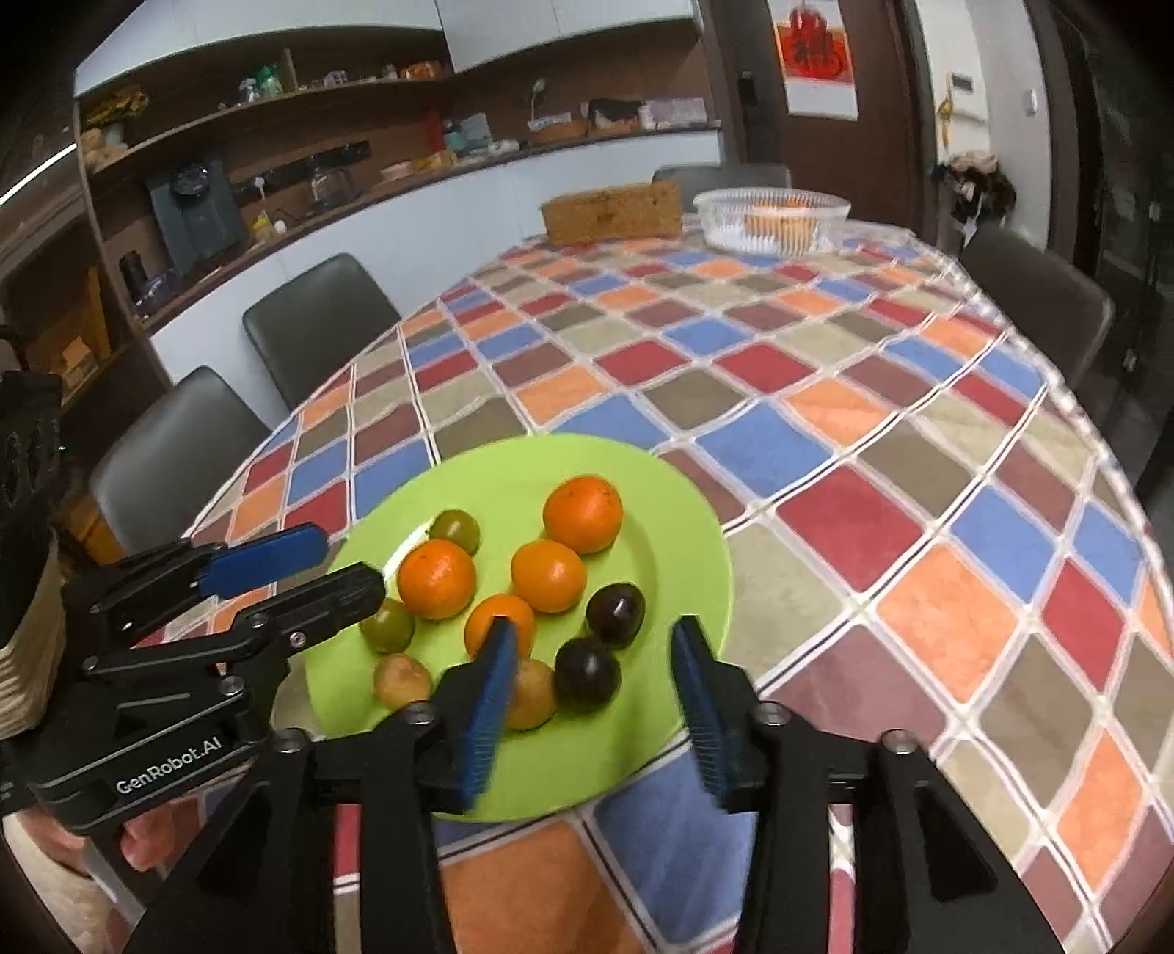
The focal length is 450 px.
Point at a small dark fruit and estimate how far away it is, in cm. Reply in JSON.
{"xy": [617, 607], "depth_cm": 17.9}
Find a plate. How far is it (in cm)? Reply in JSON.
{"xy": [670, 544], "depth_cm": 21.1}
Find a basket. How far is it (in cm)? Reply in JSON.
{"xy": [739, 220], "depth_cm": 55.6}
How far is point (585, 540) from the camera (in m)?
0.211
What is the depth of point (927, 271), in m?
0.478
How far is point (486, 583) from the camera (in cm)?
22.8
